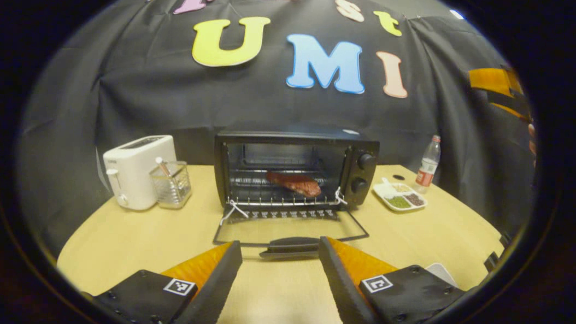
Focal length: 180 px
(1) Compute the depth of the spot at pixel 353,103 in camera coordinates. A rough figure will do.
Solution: 72 cm
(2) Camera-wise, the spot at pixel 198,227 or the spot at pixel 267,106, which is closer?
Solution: the spot at pixel 198,227
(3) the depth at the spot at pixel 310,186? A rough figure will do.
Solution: 38 cm
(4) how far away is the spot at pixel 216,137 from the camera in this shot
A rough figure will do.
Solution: 32 cm
